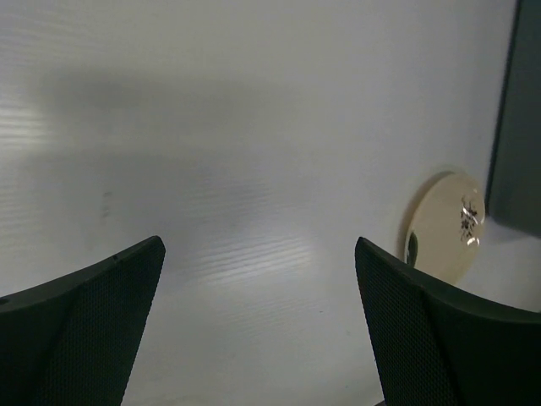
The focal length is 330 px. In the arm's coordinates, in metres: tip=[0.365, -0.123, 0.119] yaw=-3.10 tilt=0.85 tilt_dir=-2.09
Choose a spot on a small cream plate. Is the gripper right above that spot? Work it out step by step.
Small cream plate: pixel (444, 234)
Going straight down, the gripper lands at: (186, 204)
Gap right in the image ≈ 0.316 m
Gap up in the image ≈ -0.065 m
Image right, in the arm's axes = (cos(yaw), sin(yaw)) = (cos(-3.10), sin(-3.10)) = (-0.999, -0.042)
Image up, in the arm's axes = (-sin(yaw), cos(yaw)) = (0.042, -0.999)
Move = gap right × image right + gap up × image up = 0.316 × (-0.999, -0.042) + (-0.065) × (0.042, -0.999) = (-0.318, 0.052) m
Goal = tip + move = (0.365, -0.123) + (-0.318, 0.052) = (0.047, -0.071) m
Length of the move = √((-0.318)² + 0.052²) = 0.322 m
Lined up (within 0.02 m)? 0.322 ≥ 0.02, so no
